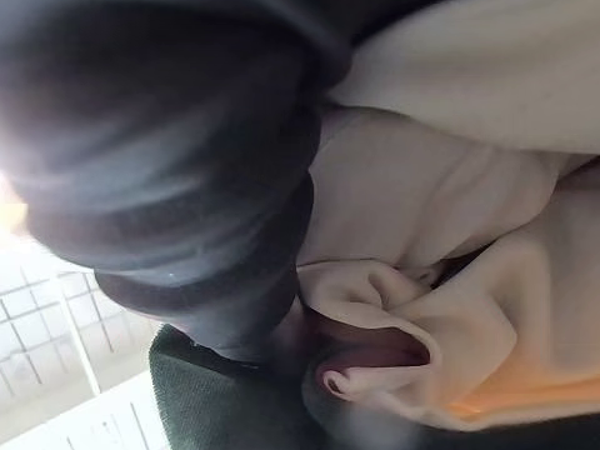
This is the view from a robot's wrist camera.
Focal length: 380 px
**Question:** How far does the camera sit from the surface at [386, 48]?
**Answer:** 3.1 inches.

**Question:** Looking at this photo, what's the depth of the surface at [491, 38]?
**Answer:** 3.1 inches.

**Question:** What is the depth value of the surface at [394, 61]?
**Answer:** 3.2 inches.

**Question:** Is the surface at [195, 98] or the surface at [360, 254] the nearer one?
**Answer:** The surface at [195, 98].

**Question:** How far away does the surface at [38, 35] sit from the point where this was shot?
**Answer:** 2.3 inches.

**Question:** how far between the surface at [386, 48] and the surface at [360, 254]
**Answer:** 1.8 inches.

